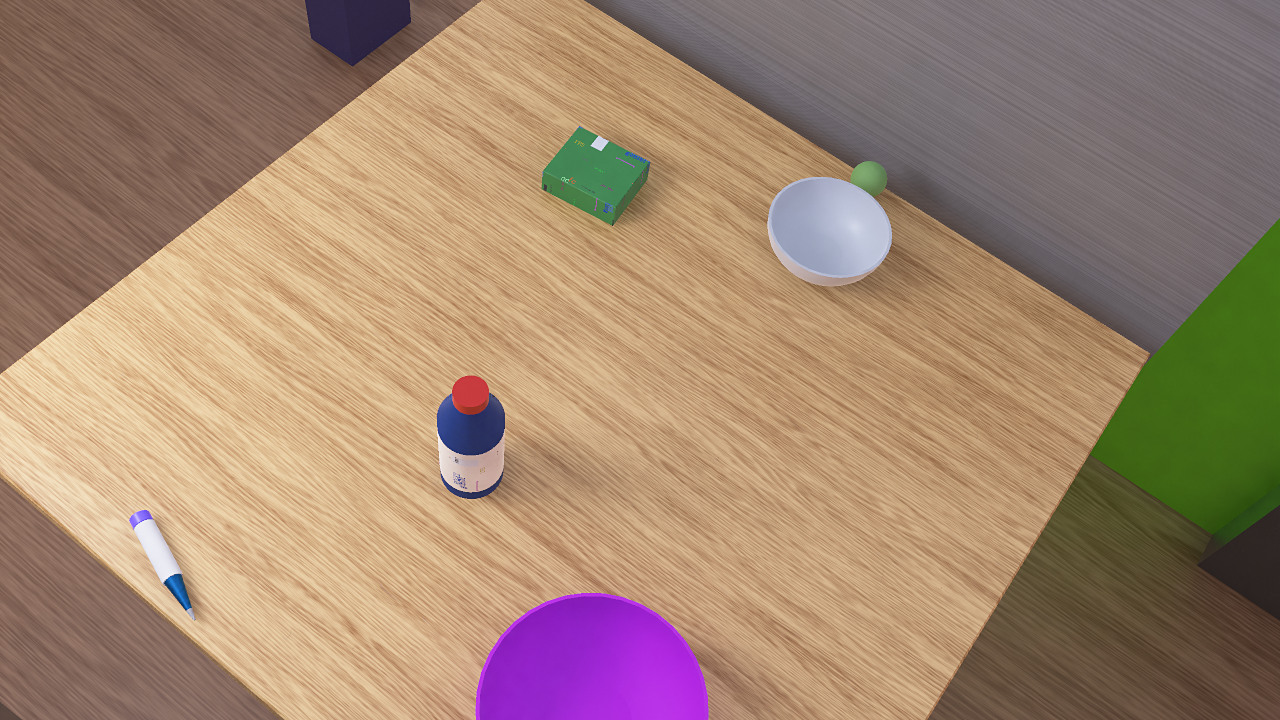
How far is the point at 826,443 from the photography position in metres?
1.172

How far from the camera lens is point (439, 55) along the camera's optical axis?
4.520ft

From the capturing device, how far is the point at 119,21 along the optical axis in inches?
102.62

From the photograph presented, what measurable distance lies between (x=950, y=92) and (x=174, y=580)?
2.934ft

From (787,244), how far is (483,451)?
0.440m

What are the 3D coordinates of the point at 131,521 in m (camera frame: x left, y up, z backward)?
(0.439, -0.139, -1.039)

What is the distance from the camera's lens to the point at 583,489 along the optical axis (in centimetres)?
111.8

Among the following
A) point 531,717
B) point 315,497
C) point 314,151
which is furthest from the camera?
point 314,151

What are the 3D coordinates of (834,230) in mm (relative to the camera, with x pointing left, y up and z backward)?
(-211, 140, -1303)

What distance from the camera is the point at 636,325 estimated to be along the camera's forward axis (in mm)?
1218

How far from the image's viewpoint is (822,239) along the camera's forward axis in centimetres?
129.6

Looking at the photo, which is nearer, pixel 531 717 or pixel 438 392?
pixel 531 717

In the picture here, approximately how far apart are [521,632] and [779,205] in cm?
53.7

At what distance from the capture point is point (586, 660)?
3.373 feet

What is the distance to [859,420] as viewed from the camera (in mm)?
1189

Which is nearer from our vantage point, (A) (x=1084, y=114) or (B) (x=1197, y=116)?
(B) (x=1197, y=116)

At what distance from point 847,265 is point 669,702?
514mm
